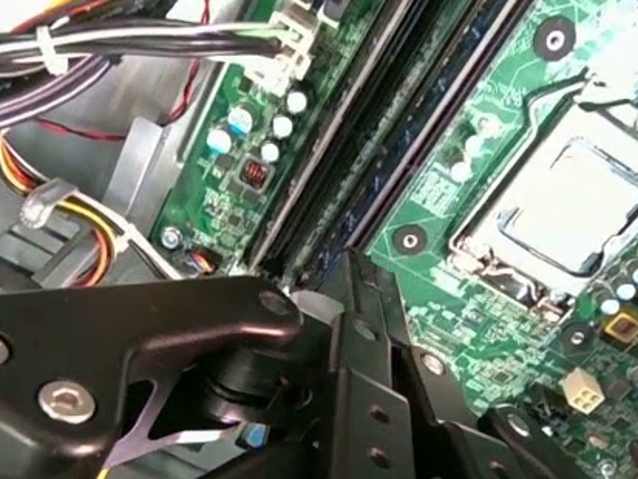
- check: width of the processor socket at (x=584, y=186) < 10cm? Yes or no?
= Yes
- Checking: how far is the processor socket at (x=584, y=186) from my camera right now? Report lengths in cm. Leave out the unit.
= 19.3
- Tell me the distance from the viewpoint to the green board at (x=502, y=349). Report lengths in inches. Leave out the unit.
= 9.3
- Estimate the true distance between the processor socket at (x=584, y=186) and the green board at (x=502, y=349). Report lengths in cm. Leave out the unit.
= 6.9
